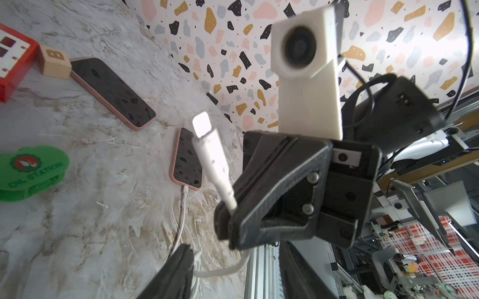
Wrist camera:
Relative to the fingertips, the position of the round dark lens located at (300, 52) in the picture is higher.
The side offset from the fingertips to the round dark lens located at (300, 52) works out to 4 centimeters to the right.
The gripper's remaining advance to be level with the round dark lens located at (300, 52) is 6 centimeters.
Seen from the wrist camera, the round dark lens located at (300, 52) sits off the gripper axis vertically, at 9 centimeters up.
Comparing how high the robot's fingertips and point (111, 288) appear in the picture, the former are higher.
